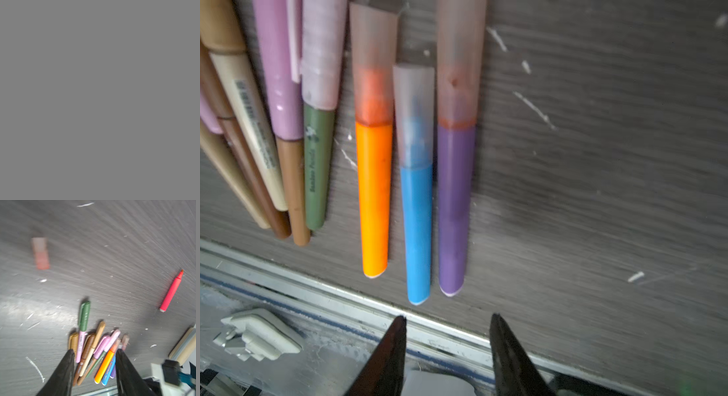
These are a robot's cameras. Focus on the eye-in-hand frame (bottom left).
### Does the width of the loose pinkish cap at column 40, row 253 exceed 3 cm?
No.

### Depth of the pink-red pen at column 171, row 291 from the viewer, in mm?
312 mm.

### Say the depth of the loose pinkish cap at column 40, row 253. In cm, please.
14.0 cm.

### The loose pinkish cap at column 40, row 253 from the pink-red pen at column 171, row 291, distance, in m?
0.337 m.

